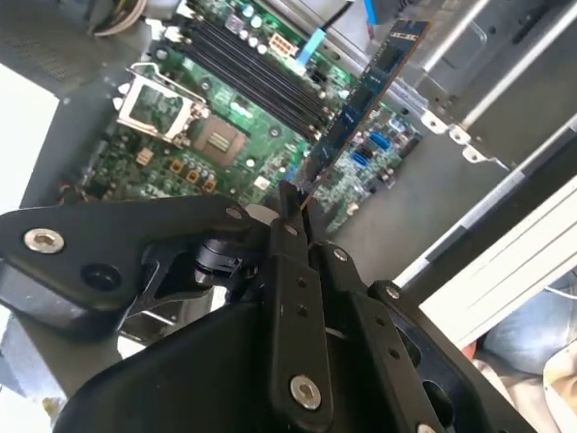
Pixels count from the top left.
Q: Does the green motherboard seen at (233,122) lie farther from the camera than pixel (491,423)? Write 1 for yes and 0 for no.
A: 1
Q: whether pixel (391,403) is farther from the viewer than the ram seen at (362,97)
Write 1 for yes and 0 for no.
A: 0
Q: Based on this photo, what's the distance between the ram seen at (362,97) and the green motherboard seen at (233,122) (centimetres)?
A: 23.6 centimetres
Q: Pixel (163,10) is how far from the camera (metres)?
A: 0.313 metres
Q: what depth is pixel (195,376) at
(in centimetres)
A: 6.5 centimetres
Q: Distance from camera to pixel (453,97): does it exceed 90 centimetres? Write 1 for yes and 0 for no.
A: 0
